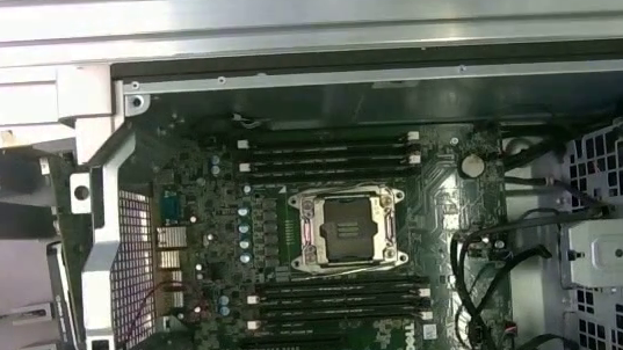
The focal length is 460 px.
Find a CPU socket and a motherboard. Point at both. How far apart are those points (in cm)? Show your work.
CPU socket: at (348, 224), depth ≈ 40.5 cm
Motherboard: at (304, 240), depth ≈ 40.5 cm
Difference in the image plane ≈ 4.1 cm
Depth difference = 40.5 - 40.5 = 0.0 cm
Distance = √(difference in the image plane² + depth difference²) = √(4.1² + 0.0²) = 4.1 cm
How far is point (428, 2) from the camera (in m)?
0.434
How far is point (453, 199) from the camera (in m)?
0.408
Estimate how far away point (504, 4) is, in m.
0.433
